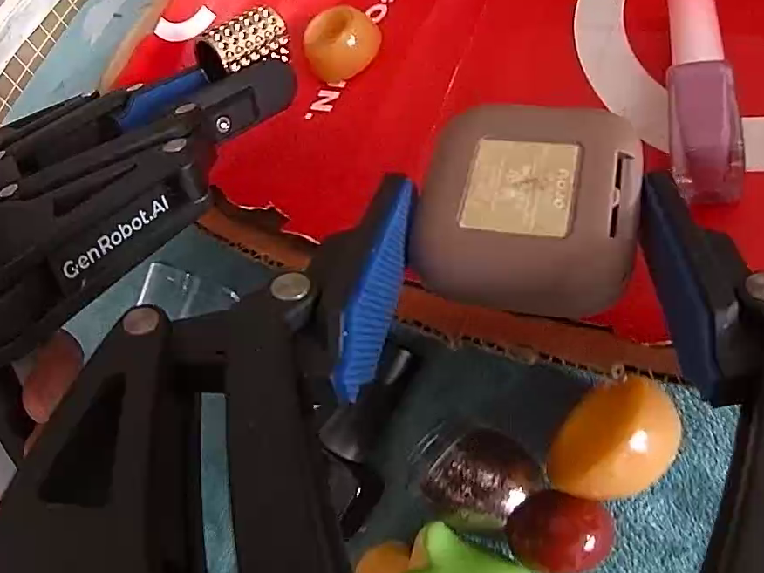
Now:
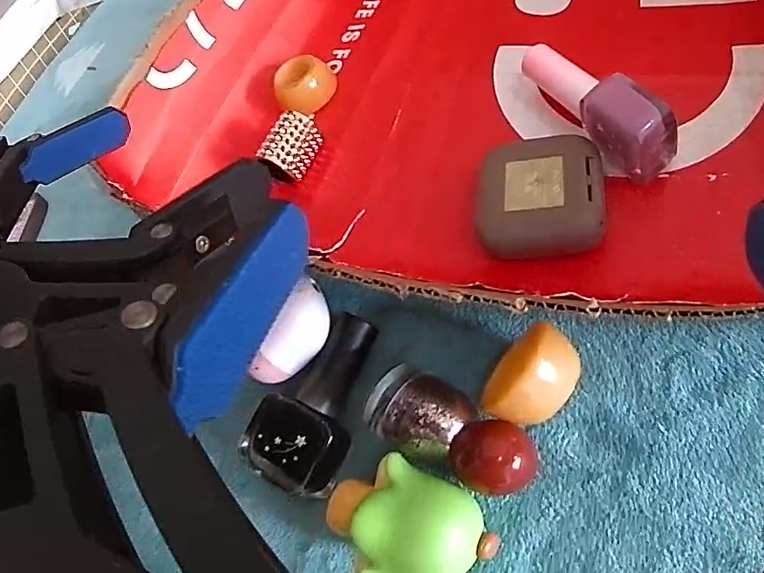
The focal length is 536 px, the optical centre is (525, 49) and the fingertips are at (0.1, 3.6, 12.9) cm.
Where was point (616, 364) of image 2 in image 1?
[719, 418]
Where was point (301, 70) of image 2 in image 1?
[337, 24]
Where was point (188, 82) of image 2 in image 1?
[205, 33]
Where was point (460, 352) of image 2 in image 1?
[521, 402]
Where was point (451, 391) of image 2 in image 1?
[513, 451]
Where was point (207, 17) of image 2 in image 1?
out of view
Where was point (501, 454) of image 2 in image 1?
[570, 533]
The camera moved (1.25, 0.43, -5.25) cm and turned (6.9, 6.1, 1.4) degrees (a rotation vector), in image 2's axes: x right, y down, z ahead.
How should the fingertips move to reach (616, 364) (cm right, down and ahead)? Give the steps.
In image 1: (719, 418)
Lens distortion: too large to triangulate
Depth: about 15.8 cm
Right of the camera: about 3.1 cm
Down from the camera: about 10.8 cm
From the fingertips = (right, down, depth) - fingertips = (3.1, 10.8, 15.8) - (0.1, 3.6, 12.9) = (3.0, 7.2, 2.9) cm
Between the fingers? no
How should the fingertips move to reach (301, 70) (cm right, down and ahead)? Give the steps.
In image 1: (337, 24)
Lens distortion: too large to triangulate
Depth: about 27.9 cm
Right of the camera: about -12.4 cm
Down from the camera: about 1.1 cm
From the fingertips = (right, down, depth) - fingertips = (-12.4, 1.1, 27.9) - (0.1, 3.6, 12.9) = (-12.5, -2.5, 15.0) cm
Between the fingers? no
